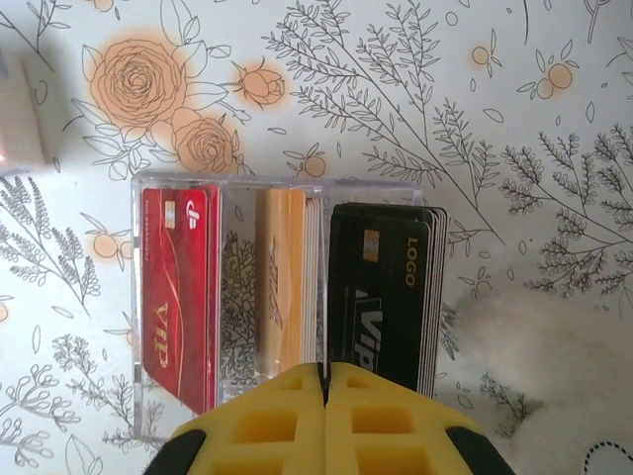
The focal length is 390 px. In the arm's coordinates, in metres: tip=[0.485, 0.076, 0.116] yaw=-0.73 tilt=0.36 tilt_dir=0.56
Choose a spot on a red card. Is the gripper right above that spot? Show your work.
Red card: at (176, 287)
Going straight down, the gripper lands at: (313, 339)
Error right in the picture ~ -0.051 m
Error up in the picture ~ 0.011 m
Picture right, in the arm's axes = (cos(yaw), sin(yaw)) = (cos(-0.73), sin(-0.73)) = (0.745, -0.667)
Picture up, in the arm's axes = (-sin(yaw), cos(yaw)) = (0.667, 0.745)
Move = error right * picture right + error up * picture up = -0.051 * (0.745, -0.667) + 0.011 * (0.667, 0.745) = (-0.031, 0.042) m
New position = tip + move = (0.485, 0.076) + (-0.031, 0.042) = (0.454, 0.118) m
Length of the move = sqrt((-0.031)**2 + 0.042**2) = 0.052 m
Lined up (within 0.02 m)? 0.052 >= 0.02, so no
